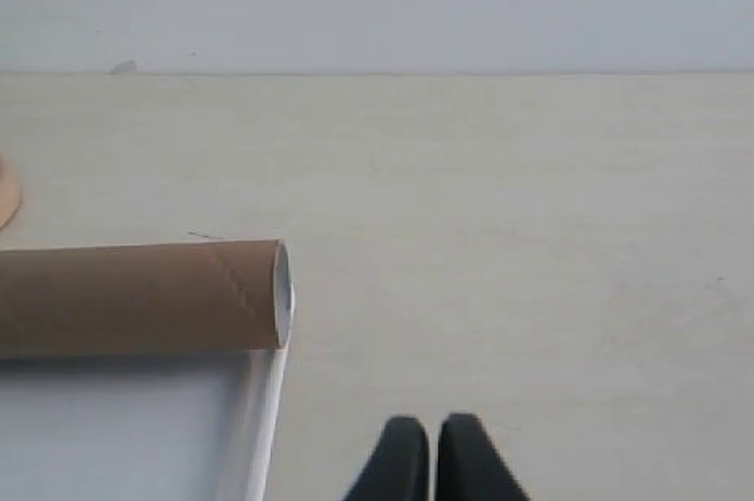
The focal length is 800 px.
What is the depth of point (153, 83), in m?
0.65
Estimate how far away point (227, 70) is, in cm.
65.5
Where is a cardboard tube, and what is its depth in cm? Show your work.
Pixel: (170, 296)
Edges: (103, 247), (108, 354)
Apparent size = sqrt((108 - 103)^2 + (354 - 247)^2) = 107 px
True size: about 4.7 cm
Depth = focal length * true size / apparent size = 800 * 4.7 / 107 = 35.1 cm
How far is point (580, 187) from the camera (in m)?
0.52
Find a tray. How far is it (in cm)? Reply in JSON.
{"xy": [93, 487], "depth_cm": 32.7}
